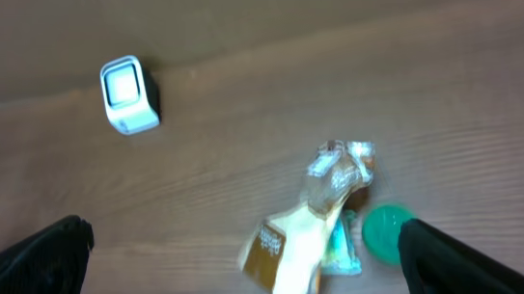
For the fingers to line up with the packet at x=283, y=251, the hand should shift 1.4in right.
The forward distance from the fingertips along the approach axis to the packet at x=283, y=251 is 7.4in.
